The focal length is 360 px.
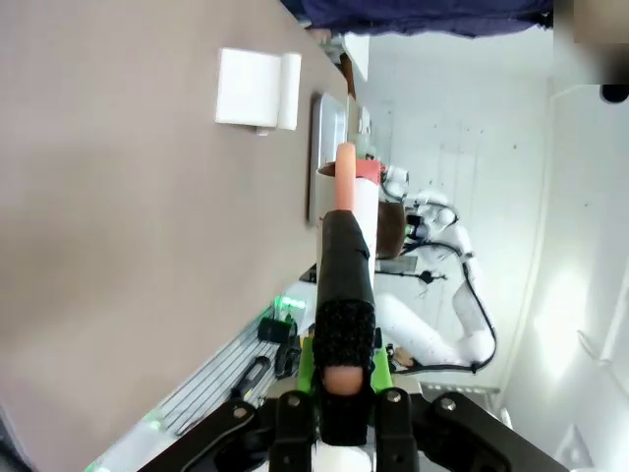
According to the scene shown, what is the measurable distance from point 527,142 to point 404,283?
209.4 cm

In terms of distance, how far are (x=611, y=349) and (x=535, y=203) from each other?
6.673 ft

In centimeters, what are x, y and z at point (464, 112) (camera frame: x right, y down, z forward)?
(159.3, -137.2, 341.8)

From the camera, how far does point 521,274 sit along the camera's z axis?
3471 mm

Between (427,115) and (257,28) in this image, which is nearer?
(257,28)

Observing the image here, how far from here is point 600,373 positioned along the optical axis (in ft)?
5.66

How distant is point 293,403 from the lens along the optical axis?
0.317ft

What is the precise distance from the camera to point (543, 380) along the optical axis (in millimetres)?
2658

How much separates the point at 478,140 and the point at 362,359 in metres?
3.89

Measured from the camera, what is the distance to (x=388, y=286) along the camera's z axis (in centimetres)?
399.3

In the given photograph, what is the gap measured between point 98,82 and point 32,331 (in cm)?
21.1

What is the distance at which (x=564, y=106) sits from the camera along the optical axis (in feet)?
8.72

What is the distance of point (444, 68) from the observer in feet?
11.13

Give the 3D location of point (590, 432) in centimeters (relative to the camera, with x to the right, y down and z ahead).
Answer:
(185.6, 128.6, 163.3)

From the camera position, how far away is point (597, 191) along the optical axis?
2105 millimetres

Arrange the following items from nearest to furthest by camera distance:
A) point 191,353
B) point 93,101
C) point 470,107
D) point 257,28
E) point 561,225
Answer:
point 93,101, point 191,353, point 257,28, point 561,225, point 470,107

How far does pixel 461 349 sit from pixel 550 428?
89.49 inches

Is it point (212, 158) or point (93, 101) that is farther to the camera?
point (212, 158)

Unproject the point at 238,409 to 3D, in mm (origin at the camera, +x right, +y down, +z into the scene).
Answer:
(-22, 49, 95)

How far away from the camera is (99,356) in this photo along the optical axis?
0.28m

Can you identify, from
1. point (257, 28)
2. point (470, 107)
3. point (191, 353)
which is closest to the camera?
point (191, 353)

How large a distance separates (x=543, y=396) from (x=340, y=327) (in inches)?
136.97
